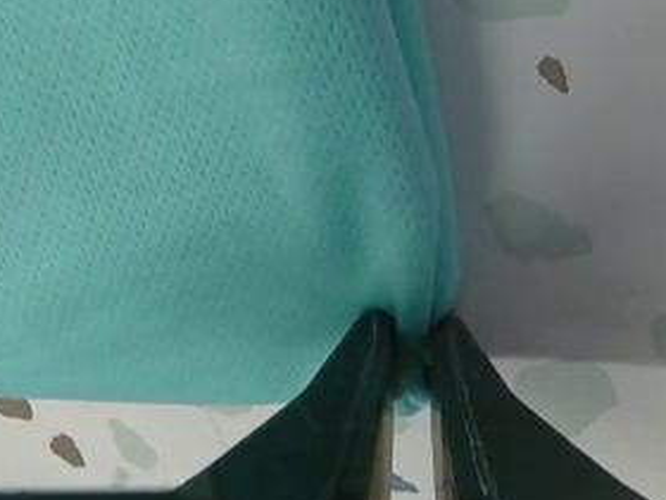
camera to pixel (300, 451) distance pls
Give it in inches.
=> about 3.6 in
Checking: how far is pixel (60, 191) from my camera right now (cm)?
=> about 14.6 cm
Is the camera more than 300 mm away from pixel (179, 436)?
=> no
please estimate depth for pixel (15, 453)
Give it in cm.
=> about 23.2 cm
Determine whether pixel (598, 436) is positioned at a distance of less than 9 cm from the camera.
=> no
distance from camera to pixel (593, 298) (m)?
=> about 0.134 m
